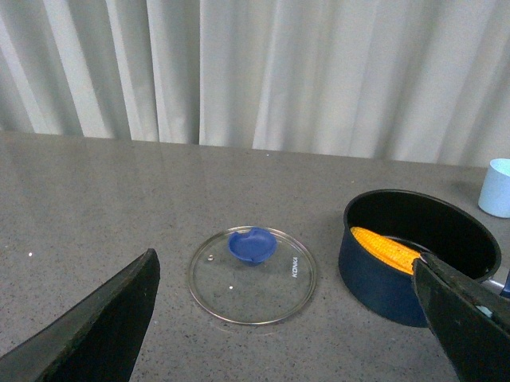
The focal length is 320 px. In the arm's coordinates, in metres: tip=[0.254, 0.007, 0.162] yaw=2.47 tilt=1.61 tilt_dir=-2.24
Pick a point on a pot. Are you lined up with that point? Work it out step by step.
Pot: pixel (382, 282)
Spot straight below the gripper: below the image
Error right in the image ~ 0.137 m
Error up in the image ~ 0.179 m
Image right, in the arm's axes = (cos(yaw), sin(yaw)) = (cos(2.47), sin(2.47)) = (-0.783, 0.622)
Image up, in the arm's axes = (-sin(yaw), cos(yaw)) = (-0.622, -0.783)
Move = error right * image right + error up * image up = 0.137 * (-0.783, 0.622) + 0.179 * (-0.622, -0.783) = (-0.219, -0.055) m
Target = tip + move = (0.254, 0.007) + (-0.219, -0.055) = (0.035, -0.048) m
Distance to move = sqrt((-0.219)**2 + (-0.055)**2) = 0.226 m
Lined up (within 0.02 m)? 0.226 >= 0.02, so no
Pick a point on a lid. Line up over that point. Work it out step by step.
Lid: pixel (253, 274)
Spot straight below the gripper: below the image
Error right in the image ~ -0.003 m
Error up in the image ~ 0.244 m
Image right, in the arm's axes = (cos(yaw), sin(yaw)) = (cos(2.47), sin(2.47)) = (-0.783, 0.622)
Image up, in the arm's axes = (-sin(yaw), cos(yaw)) = (-0.622, -0.783)
Move = error right * image right + error up * image up = -0.003 * (-0.783, 0.622) + 0.244 * (-0.622, -0.783) = (-0.149, -0.193) m
Target = tip + move = (0.254, 0.007) + (-0.149, -0.193) = (0.105, -0.186) m
Distance to move = sqrt((-0.149)**2 + (-0.193)**2) = 0.244 m
Lined up before the move (within 0.02 m)? 0.244 >= 0.02, so no
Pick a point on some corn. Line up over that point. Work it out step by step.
Corn: pixel (386, 247)
Spot straight below the gripper: below the image
Error right in the image ~ 0.147 m
Error up in the image ~ 0.212 m
Image right, in the arm's axes = (cos(yaw), sin(yaw)) = (cos(2.47), sin(2.47)) = (-0.783, 0.622)
Image up, in the arm's axes = (-sin(yaw), cos(yaw)) = (-0.622, -0.783)
Move = error right * image right + error up * image up = 0.147 * (-0.783, 0.622) + 0.212 * (-0.622, -0.783) = (-0.247, -0.075) m
Target = tip + move = (0.254, 0.007) + (-0.247, -0.075) = (0.007, -0.068) m
Distance to move = sqrt((-0.247)**2 + (-0.075)**2) = 0.258 m
Lined up before the move (within 0.02 m)? 0.258 >= 0.02, so no
